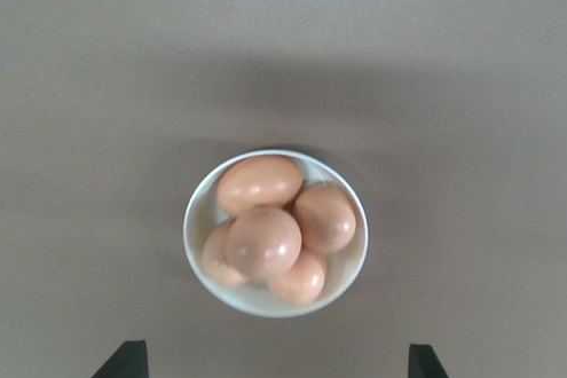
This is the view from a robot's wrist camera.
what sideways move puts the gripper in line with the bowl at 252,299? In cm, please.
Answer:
3 centimetres left.
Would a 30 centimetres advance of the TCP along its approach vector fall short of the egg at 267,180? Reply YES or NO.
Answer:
NO.
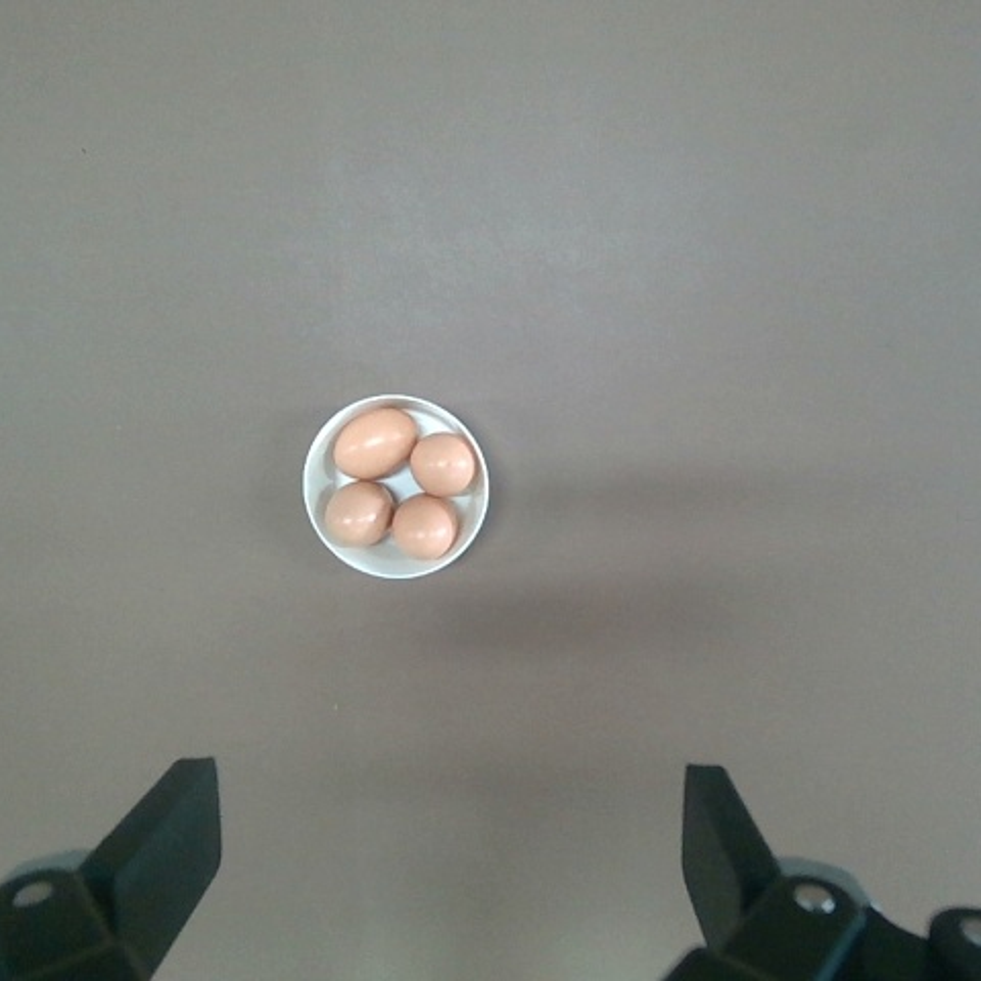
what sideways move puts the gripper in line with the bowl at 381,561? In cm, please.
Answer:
7 centimetres left.
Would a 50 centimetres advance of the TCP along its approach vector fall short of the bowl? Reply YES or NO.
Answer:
NO.
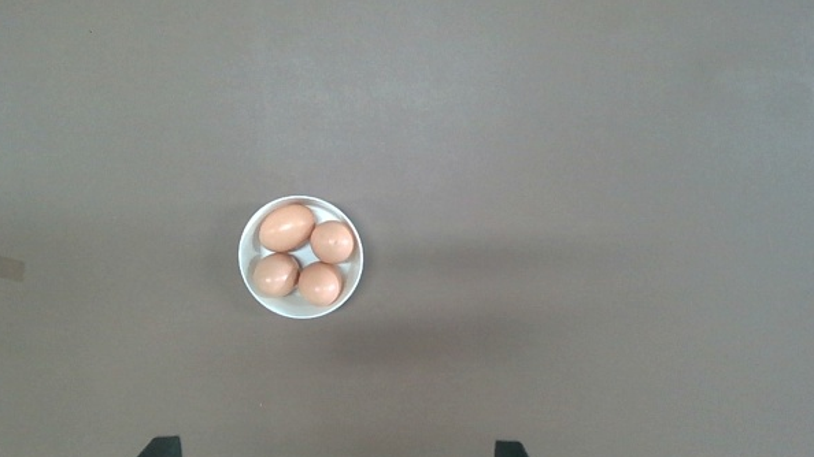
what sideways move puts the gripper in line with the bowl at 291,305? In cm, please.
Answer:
7 centimetres left.
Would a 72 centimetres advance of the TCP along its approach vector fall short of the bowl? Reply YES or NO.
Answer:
NO.
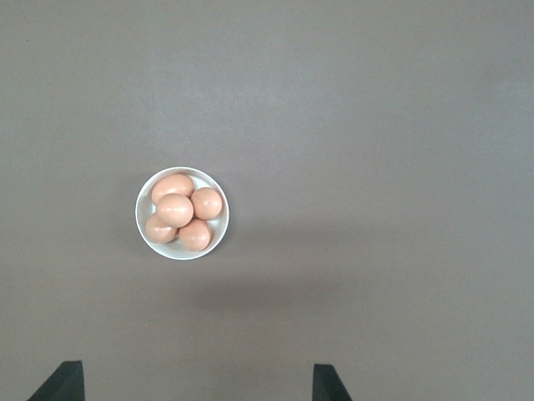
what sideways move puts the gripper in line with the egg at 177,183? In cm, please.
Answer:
5 centimetres left.
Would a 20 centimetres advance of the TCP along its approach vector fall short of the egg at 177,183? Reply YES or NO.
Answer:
YES.
